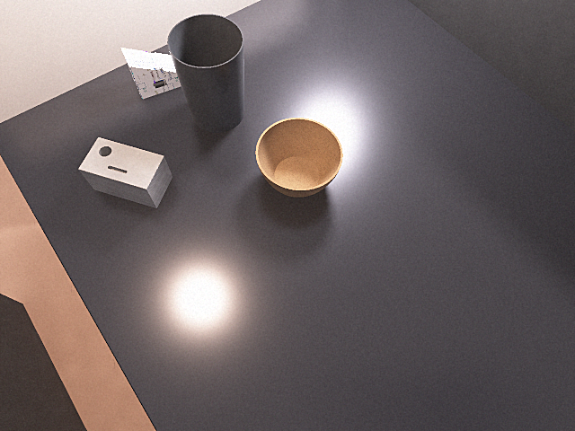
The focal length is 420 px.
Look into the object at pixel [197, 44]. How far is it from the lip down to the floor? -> ~0.192 m.
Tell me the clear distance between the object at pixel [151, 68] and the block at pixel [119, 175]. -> ~0.165 m.
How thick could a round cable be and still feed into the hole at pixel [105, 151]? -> ~0.023 m.
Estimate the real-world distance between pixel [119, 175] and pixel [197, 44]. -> ~0.303 m.
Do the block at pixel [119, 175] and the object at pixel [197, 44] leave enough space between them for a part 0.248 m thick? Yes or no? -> No.
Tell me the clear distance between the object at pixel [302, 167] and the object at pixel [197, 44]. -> ~0.093 m.
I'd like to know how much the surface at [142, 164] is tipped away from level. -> ~0°.
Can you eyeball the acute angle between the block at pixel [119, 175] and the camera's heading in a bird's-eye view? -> ~77°.
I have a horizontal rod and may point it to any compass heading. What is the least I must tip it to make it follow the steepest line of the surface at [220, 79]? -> ~87°.
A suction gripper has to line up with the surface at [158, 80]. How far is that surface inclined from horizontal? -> ~90°.
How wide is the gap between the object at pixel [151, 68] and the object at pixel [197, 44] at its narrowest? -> ~0.043 m.
